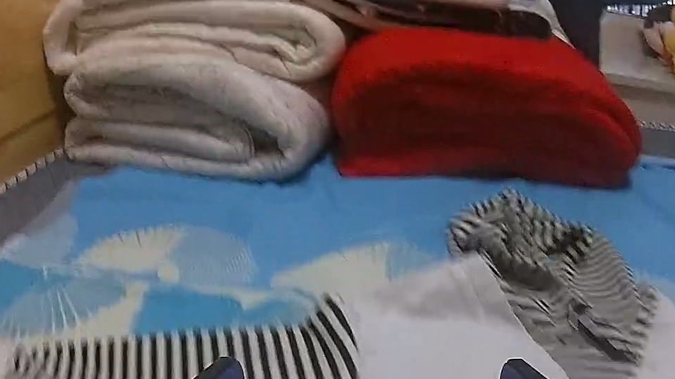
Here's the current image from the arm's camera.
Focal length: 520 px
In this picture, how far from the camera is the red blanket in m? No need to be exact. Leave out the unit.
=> 0.84
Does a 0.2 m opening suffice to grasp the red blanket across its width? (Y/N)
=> N
